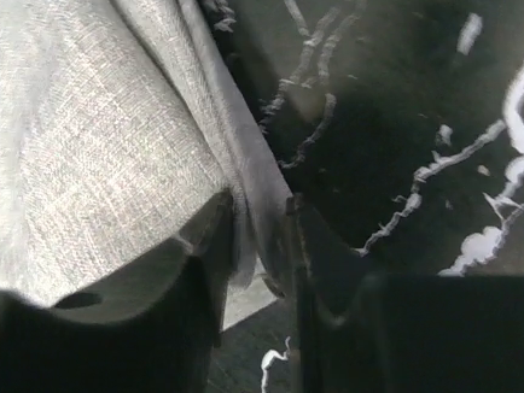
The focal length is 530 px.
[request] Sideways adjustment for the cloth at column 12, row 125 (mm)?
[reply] 91 mm left.
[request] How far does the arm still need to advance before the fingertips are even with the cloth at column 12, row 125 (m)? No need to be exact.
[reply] Roughly 0.05 m.
